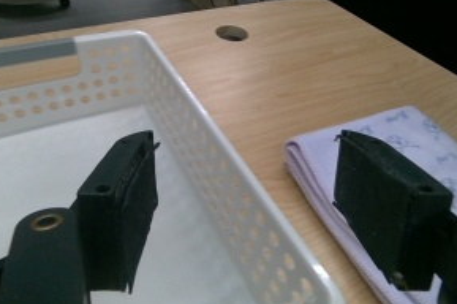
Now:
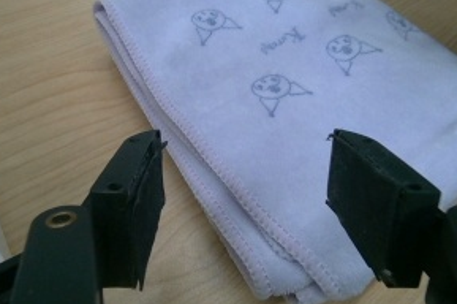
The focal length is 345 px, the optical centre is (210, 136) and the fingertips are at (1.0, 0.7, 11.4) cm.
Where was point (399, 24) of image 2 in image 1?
out of view
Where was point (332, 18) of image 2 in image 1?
[439, 165]
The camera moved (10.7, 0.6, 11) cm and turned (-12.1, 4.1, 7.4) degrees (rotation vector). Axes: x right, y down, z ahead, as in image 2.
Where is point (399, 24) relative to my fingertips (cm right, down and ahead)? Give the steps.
In image 1: out of view, so can't triangulate
Estimated depth ≈ 21.0 cm
Right of the camera = (x − centre x) × depth ÷ focal length = (399 − 210) × 21.0 ÷ 345 = 11.5 cm
Down from the camera = (y − centre y) × depth ÷ focal length = (24 − 136) × 21.0 ÷ 345 = -6.8 cm
Offset = (right, down, depth) − fingertips = (11.5, -6.8, 21.0) − (1.0, 0.7, 11.4) = (10.5, -7.5, 9.6) cm
Between the fingers? no
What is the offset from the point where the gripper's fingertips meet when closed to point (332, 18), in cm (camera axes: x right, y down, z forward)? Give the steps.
In image 1: (439, 165)
Lens distortion: small
With the camera's turn undone = (439, 165) rotated by (12.1, -4.1, -7.4) degrees = (405, 65)
Shift in x = 405 − 332 = 73 px
Pixels from centre = 405 − 210 = 195 px
Depth = (focal length × move right − pixels from centre × move ahead) ÷ shift = (345 × 10.7 − 195 × 11) ÷ 73 = (3691.5 − 2145) ÷ 73 = 1546.5 ÷ 73 = 21.2 cm
Right of the camera = (x − centre x) × depth ÷ focal length = (332 − 210) × 21.2 ÷ 345 = 7.5 cm
Down from the camera = (y − centre y) × depth ÷ focal length = (18 − 136) × 21.2 ÷ 345 = -7.3 cm
Offset = (right, down, depth) − fingertips = (7.5, -7.3, 21.2) − (1.0, 0.7, 11.4) = (6.5, -8.0, 9.8) cm
Between the fingers? no
